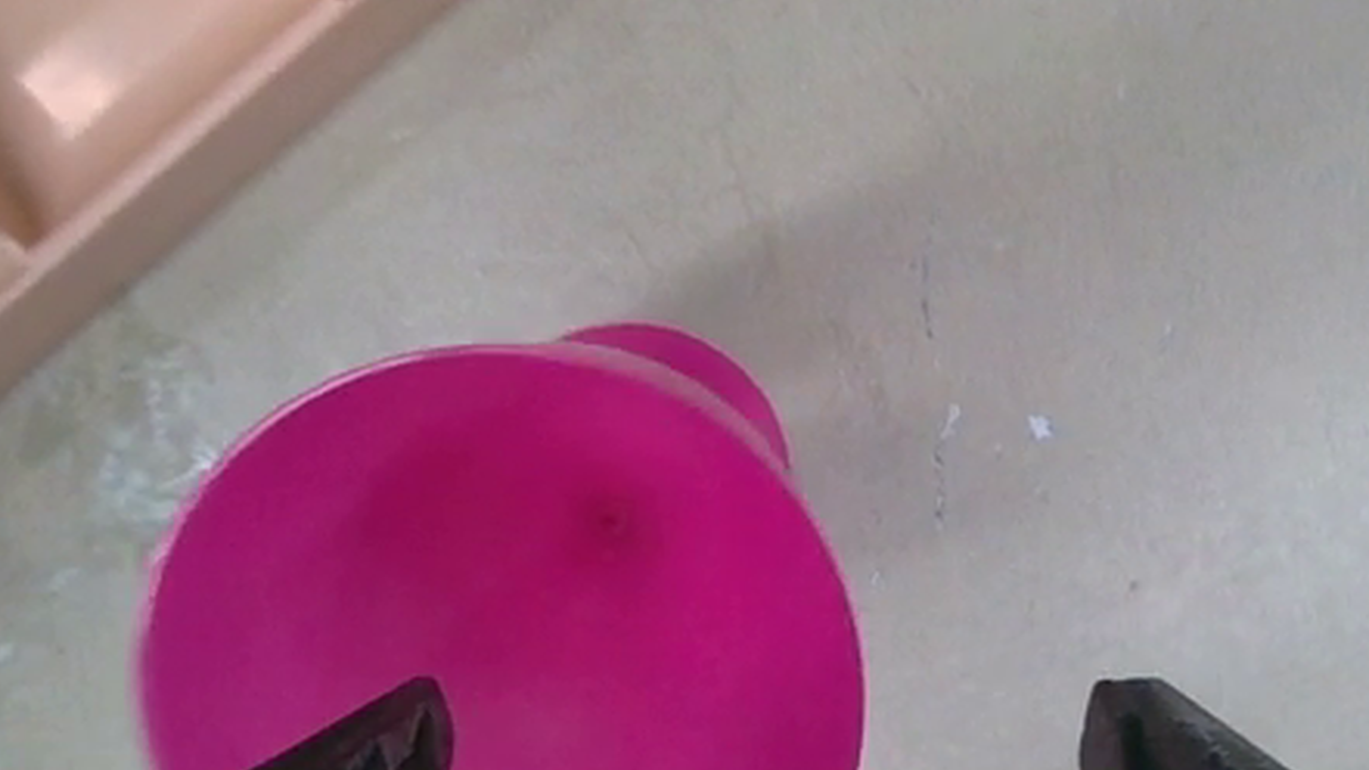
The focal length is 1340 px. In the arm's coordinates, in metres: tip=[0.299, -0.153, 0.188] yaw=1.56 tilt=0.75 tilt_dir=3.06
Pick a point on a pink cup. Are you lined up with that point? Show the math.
Pink cup: pixel (501, 523)
Spot straight below the gripper: (791, 664)
Error right in the picture ~ -0.049 m
Error up in the picture ~ 0.010 m
Picture right, in the arm's axes = (cos(yaw), sin(yaw)) = (cos(1.56), sin(1.56)) = (0.011, 1.000)
Picture up, in the arm's axes = (-sin(yaw), cos(yaw)) = (-1.000, 0.011)
Move = error right * picture right + error up * picture up = -0.049 * (0.011, 1.000) + 0.010 * (-1.000, 0.011) = (-0.011, -0.049) m
New position = tip + move = (0.299, -0.153) + (-0.011, -0.049) = (0.288, -0.202) m
Distance to move = sqrt((-0.011)**2 + (-0.049)**2) = 0.050 m
Lined up (within 0.02 m)? 0.050 >= 0.02, so no
